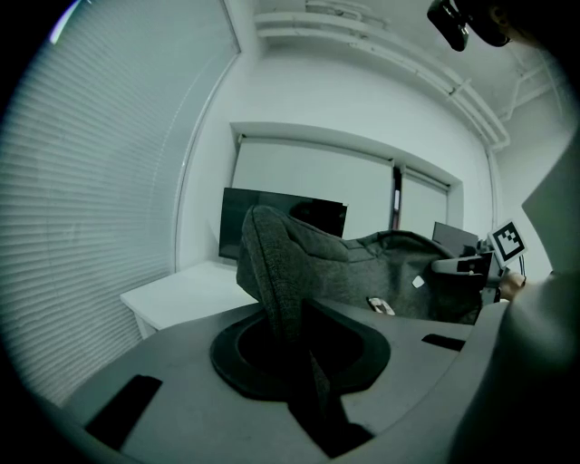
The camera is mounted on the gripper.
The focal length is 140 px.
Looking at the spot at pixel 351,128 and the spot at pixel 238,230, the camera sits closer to the spot at pixel 238,230.
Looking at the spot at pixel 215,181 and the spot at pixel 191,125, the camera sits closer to the spot at pixel 191,125.
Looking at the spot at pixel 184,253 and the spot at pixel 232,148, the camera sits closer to the spot at pixel 184,253.
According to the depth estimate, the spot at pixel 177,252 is 61.6 cm from the camera.
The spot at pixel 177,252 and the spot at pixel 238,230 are 38.2 cm apart.
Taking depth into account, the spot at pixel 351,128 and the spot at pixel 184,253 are 134.2 cm apart.
